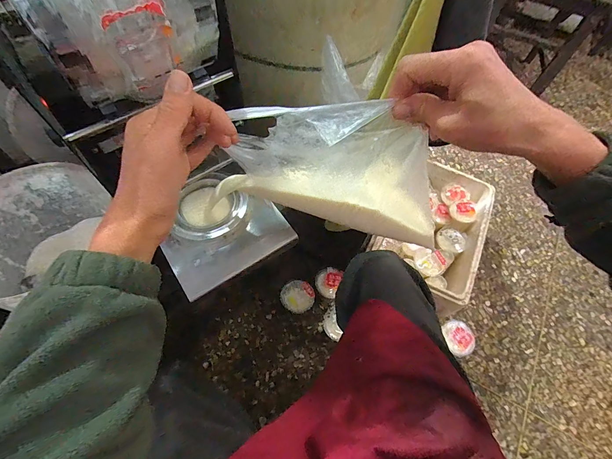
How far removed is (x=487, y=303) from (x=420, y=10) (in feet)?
3.11

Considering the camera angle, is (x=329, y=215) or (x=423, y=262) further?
(x=423, y=262)

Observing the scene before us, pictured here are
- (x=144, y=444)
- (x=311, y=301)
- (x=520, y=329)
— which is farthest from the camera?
(x=520, y=329)

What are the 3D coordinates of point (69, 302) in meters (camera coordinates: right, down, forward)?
(-0.152, 0.047, 0.199)

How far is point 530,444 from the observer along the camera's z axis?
32.64 inches

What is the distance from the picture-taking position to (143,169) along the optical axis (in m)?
0.23

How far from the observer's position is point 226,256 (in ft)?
1.51

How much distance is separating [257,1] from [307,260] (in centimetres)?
73.5

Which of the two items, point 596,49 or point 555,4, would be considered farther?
point 596,49

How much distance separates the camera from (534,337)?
3.170 ft

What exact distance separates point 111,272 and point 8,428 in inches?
3.78

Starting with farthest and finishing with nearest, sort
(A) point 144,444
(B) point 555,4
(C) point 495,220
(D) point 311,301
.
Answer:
(B) point 555,4 → (C) point 495,220 → (D) point 311,301 → (A) point 144,444

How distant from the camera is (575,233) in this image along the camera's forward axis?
0.32m

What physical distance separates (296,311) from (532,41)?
1.74 metres

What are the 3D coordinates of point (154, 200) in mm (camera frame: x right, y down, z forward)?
(-117, -22, 239)

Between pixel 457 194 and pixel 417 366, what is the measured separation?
29.16 inches

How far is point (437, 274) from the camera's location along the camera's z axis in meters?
0.90

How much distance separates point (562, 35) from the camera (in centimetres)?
138.3

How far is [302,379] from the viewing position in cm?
86.2

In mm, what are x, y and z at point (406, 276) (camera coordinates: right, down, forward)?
(172, 81, 533)

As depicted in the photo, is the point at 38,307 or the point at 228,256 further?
the point at 228,256

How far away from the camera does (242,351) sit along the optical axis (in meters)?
0.89

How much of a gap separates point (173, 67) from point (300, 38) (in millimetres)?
349
